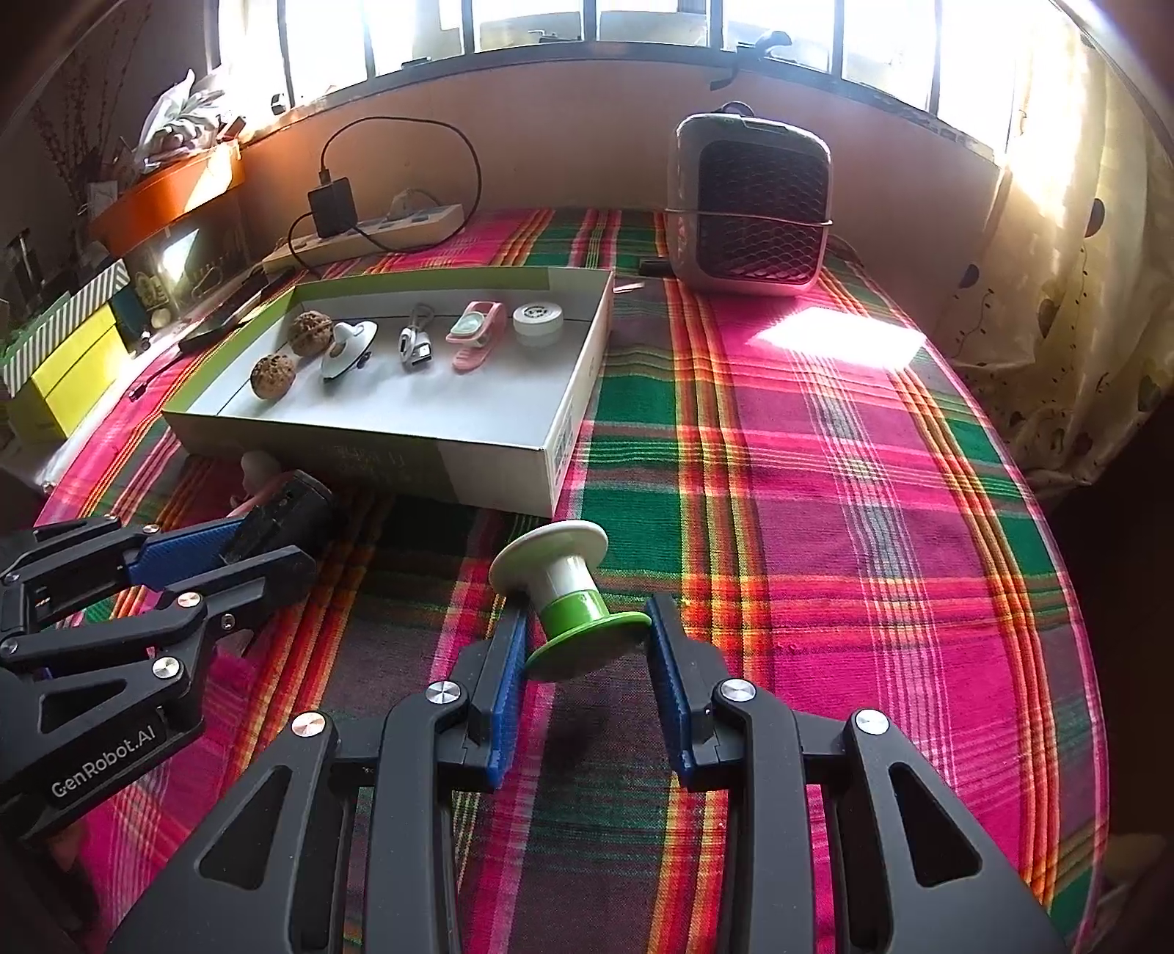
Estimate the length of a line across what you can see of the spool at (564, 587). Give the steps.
True size: about 3.8 cm
Edges: (541, 527), (597, 669)
Size in the image = sqrt((597 - 541)^2 + (669 - 527)^2) = 153 px
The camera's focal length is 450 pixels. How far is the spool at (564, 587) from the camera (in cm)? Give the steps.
Distance = focal length * true size / size in the image = 450 * 3.8 / 153 = 11.2 cm
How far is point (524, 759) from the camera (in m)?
0.111
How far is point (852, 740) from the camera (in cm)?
6.1
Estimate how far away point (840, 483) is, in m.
0.173
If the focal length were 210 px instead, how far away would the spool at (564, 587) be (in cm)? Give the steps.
Distance = focal length * true size / size in the image = 210 * 3.8 / 153 = 5.2 cm
